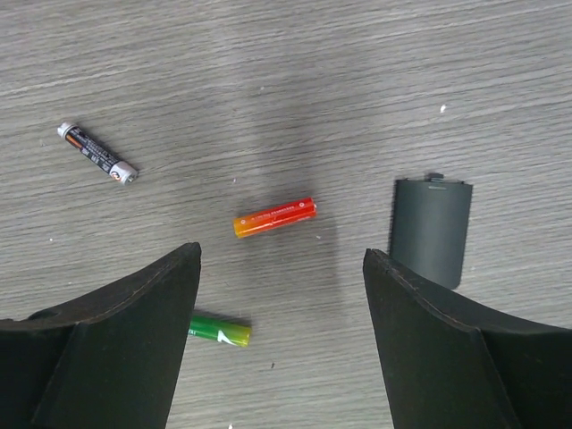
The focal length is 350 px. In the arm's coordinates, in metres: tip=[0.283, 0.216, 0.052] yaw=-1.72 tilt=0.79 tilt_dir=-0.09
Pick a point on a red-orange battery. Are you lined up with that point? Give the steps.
Red-orange battery: at (253, 223)
Spot straight below the gripper: (286, 241)
Offset right in the image ≈ -0.016 m
Offset up in the image ≈ 0.011 m
Image right, in the arm's axes = (cos(yaw), sin(yaw)) = (cos(-1.72), sin(-1.72)) = (-0.149, -0.989)
Image up, in the arm's axes = (-sin(yaw), cos(yaw)) = (0.989, -0.149)
Move = offset right × image right + offset up × image up = -0.016 × (-0.149, -0.989) + 0.011 × (0.989, -0.149) = (0.013, 0.014) m
Goal = tip + move = (0.283, 0.216) + (0.013, 0.014) = (0.296, 0.230) m
Distance to move = √(0.013² + 0.014²) = 0.019 m
Lined up (within 0.02 m)? 0.019 < 0.02, so yes
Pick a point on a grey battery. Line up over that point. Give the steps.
Grey battery: at (108, 161)
Spot straight below the gripper: (286, 241)
Offset right in the image ≈ -0.088 m
Offset up in the image ≈ 0.041 m
Image right, in the arm's axes = (cos(yaw), sin(yaw)) = (cos(-1.72), sin(-1.72)) = (-0.149, -0.989)
Image up, in the arm's axes = (-sin(yaw), cos(yaw)) = (0.989, -0.149)
Move = offset right × image right + offset up × image up = -0.088 × (-0.149, -0.989) + 0.041 × (0.989, -0.149) = (0.054, 0.081) m
Goal = tip + move = (0.283, 0.216) + (0.054, 0.081) = (0.337, 0.297) m
Distance to move = √(0.054² + 0.081²) = 0.097 m
Lined up to begin with (within 0.02 m)? 0.097 ≥ 0.02, so no
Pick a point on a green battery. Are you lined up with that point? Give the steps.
Green battery: at (209, 328)
Spot straight below the gripper: (286, 241)
Offset right in the image ≈ -0.039 m
Offset up in the image ≈ -0.045 m
Image right, in the arm's axes = (cos(yaw), sin(yaw)) = (cos(-1.72), sin(-1.72)) = (-0.149, -0.989)
Image up, in the arm's axes = (-sin(yaw), cos(yaw)) = (0.989, -0.149)
Move = offset right × image right + offset up × image up = -0.039 × (-0.149, -0.989) + (-0.045) × (0.989, -0.149) = (-0.039, 0.045) m
Goal = tip + move = (0.283, 0.216) + (-0.039, 0.045) = (0.244, 0.261) m
Distance to move = √((-0.039)² + 0.045²) = 0.060 m
Lined up (within 0.02 m)? 0.060 ≥ 0.02, so no
